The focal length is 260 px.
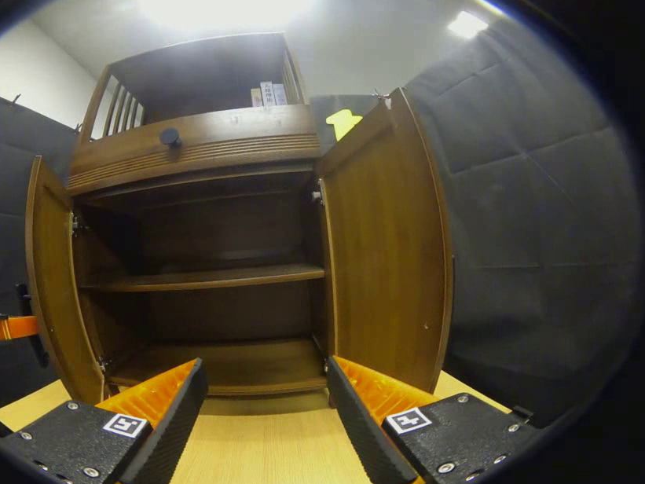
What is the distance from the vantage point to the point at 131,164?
15.19 inches

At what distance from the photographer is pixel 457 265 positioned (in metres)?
0.770

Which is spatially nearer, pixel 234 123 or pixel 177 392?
pixel 177 392

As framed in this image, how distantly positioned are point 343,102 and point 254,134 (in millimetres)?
1081

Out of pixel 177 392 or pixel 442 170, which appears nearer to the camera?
pixel 177 392

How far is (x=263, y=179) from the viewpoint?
48.4 centimetres

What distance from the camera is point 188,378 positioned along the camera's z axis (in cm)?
10.9

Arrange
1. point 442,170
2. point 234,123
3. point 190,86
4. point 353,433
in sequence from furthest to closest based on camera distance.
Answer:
1. point 442,170
2. point 190,86
3. point 234,123
4. point 353,433

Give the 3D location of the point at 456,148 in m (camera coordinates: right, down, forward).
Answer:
(0.502, -0.371, 0.764)

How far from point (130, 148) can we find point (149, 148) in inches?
2.05

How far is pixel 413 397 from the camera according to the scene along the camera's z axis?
0.093 meters

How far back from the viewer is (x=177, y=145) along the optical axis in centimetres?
40.8

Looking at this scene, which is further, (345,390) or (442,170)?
(442,170)

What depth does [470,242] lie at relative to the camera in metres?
0.723

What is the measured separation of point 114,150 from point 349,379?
62.0 cm

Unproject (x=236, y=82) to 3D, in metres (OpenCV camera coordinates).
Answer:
(-0.256, -0.638, 0.679)

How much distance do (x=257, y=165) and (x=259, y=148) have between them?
3.9 centimetres

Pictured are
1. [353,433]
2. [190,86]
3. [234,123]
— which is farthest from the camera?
[190,86]

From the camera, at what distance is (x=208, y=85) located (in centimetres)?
65.0

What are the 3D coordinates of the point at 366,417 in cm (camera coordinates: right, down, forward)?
(2.4, 8.2, 8.1)

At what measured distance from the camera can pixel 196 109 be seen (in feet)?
2.357

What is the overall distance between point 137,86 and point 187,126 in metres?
0.463

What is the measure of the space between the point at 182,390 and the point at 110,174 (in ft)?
1.744
